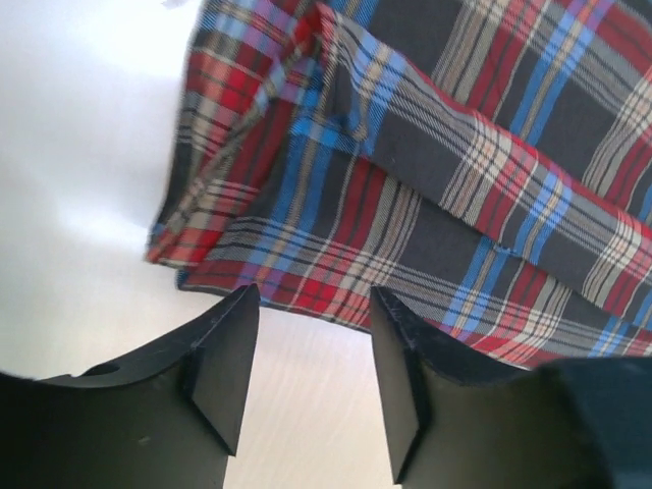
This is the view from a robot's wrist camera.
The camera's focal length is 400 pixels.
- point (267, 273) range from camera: 7.9 inches
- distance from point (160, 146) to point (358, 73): 3.8 inches
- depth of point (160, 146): 7.2 inches
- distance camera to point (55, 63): 6.5 inches
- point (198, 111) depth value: 7.1 inches
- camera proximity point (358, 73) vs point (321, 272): point (358, 73)
